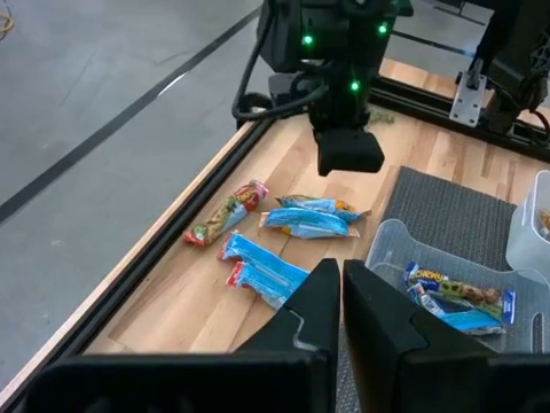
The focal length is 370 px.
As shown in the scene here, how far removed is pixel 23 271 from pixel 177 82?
1270mm

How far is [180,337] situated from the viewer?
16.45 inches

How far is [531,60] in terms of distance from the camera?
0.524 metres

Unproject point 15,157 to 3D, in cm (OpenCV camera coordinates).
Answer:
(-117.1, -22.1, 177.7)

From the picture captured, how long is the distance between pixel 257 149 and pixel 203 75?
1798mm

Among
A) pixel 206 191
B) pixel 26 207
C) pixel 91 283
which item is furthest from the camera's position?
pixel 26 207

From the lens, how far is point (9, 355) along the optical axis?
121.8 cm

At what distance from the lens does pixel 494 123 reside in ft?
2.058

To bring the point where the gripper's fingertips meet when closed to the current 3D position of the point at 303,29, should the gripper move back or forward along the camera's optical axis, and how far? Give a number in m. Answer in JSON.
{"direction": "forward", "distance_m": 0.196}

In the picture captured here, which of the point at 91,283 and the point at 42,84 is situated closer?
the point at 91,283

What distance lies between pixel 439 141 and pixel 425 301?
34.2 cm

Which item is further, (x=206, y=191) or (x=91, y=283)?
(x=91, y=283)

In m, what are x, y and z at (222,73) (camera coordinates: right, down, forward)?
(-0.304, -0.788, 2.247)

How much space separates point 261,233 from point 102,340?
22.1 cm

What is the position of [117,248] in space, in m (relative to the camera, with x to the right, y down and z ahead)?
(-0.598, 0.160, 1.470)

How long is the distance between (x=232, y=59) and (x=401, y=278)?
2.191 metres

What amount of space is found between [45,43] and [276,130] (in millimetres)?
2420

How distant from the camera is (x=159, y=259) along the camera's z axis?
1.565 ft

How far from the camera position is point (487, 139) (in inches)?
25.31

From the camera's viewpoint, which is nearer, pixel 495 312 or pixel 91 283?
pixel 495 312

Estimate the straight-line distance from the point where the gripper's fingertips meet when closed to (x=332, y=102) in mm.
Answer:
308

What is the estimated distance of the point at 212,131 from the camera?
6.268 ft

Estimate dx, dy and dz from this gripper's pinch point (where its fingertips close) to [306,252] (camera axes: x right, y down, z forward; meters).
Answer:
(0.023, 0.041, 0.382)

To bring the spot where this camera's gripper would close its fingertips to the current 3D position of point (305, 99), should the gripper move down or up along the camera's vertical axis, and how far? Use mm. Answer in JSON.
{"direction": "up", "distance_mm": 127}

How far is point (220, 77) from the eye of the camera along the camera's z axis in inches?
87.41

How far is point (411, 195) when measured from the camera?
21.93 inches

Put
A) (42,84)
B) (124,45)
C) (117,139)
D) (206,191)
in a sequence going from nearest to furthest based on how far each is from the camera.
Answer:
(206,191) → (117,139) → (42,84) → (124,45)
